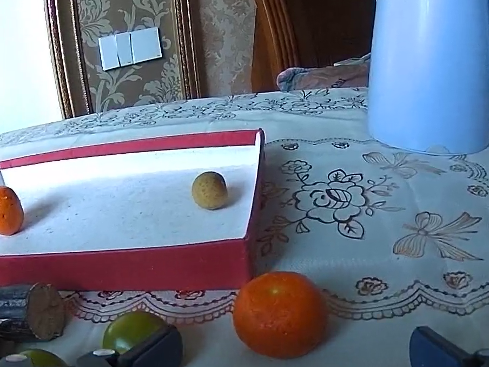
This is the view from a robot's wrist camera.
The small tan fruit at (209, 190) is roughly 0.028 metres across.
The estimated distance from the small tan fruit at (209, 190) to the blue kettle at (443, 47) is 0.270 metres.
Looking through the camera, the red tray at (92, 263) is about 0.212 metres away.
